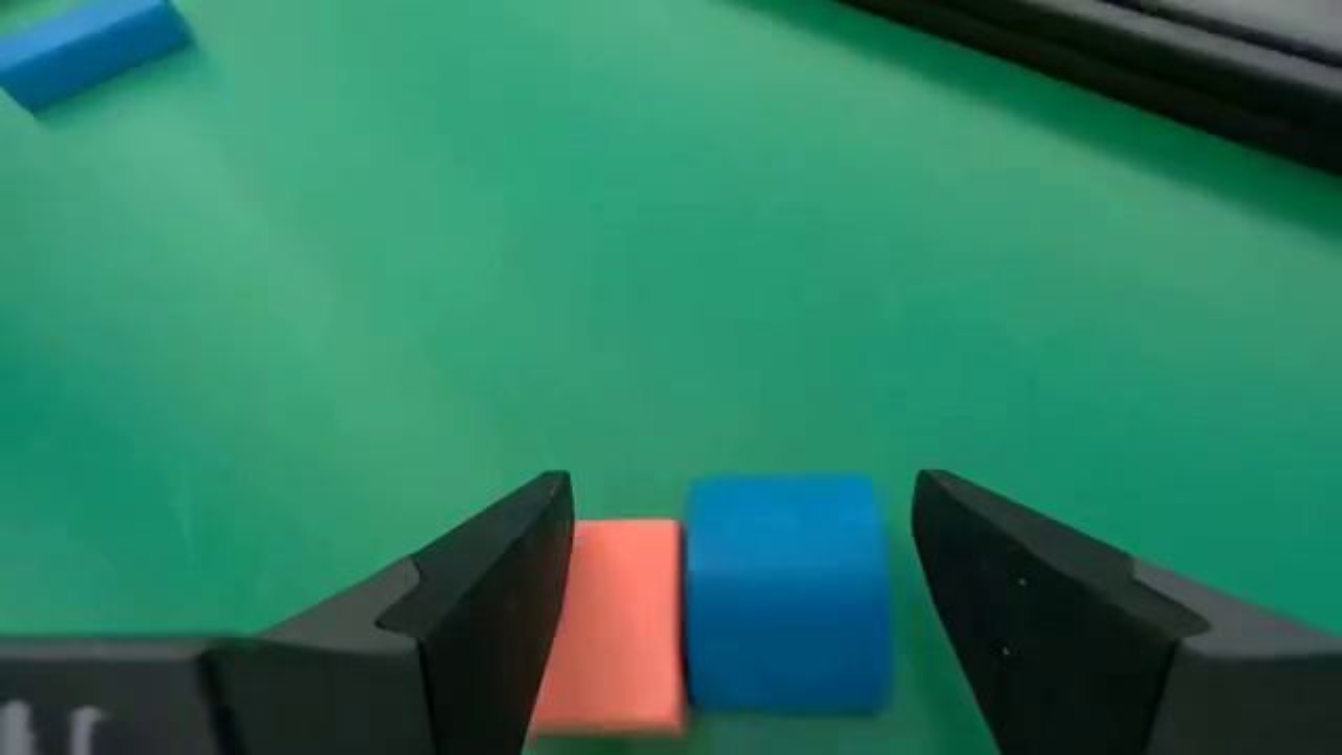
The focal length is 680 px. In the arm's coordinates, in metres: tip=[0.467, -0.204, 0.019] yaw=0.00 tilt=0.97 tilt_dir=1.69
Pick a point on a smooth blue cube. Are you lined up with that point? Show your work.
Smooth blue cube: pixel (783, 588)
Spot straight below the gripper: (739, 497)
Offset right in the image ≈ 0.005 m
Offset up in the image ≈ -0.017 m
Image right, in the arm's axes = (cos(yaw), sin(yaw)) = (cos(0.00), sin(0.00)) = (1.000, 0.000)
Image up, in the arm's axes = (-sin(yaw), cos(yaw)) = (0.000, 1.000)
Move = offset right × image right + offset up × image up = 0.005 × (1.000, 0.000) + (-0.017) × (0.000, 1.000) = (0.005, -0.017) m
New position = tip + move = (0.467, -0.204) + (0.005, -0.017) = (0.472, -0.221) m
Length of the move = √(0.005² + (-0.017)²) = 0.018 m
Lined up (within 0.02 m)? 0.018 < 0.02, so yes
